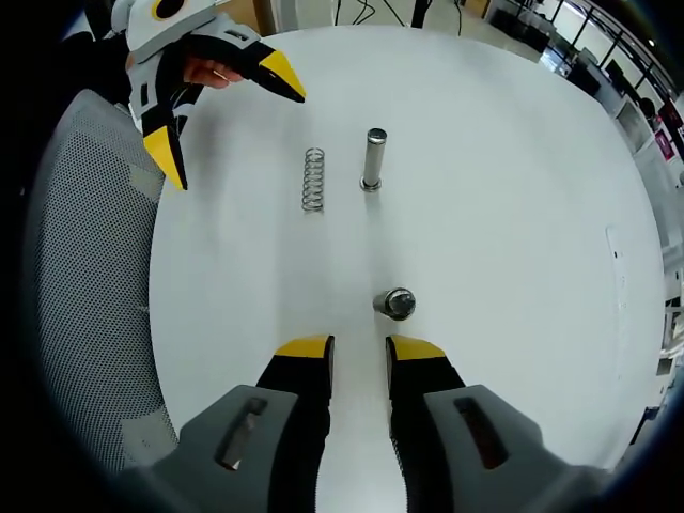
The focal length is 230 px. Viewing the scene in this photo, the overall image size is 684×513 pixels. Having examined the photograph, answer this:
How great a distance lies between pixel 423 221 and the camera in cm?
17.3

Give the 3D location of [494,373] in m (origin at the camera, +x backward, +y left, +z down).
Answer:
(-0.134, -0.116, 0.101)

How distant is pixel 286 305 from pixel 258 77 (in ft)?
0.571

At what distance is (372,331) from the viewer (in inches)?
5.75

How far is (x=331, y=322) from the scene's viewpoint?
5.82 inches

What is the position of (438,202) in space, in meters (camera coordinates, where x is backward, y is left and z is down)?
(-0.179, -0.075, -0.039)

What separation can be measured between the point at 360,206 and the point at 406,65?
10.21 inches

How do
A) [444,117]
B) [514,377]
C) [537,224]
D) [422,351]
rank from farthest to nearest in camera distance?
[444,117] → [537,224] → [514,377] → [422,351]

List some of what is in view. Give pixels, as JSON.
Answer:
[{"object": "sprung pin", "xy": [395, 305]}]

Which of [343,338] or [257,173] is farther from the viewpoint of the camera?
[257,173]

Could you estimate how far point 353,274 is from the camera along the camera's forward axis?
159 mm

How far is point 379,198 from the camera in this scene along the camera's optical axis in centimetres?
17.9

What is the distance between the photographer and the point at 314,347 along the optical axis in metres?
0.099

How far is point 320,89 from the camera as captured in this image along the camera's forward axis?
22.5cm

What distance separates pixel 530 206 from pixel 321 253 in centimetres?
22.2

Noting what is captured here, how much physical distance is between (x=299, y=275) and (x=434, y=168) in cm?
15.1

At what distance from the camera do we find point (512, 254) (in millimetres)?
166

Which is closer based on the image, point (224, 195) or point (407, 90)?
point (224, 195)
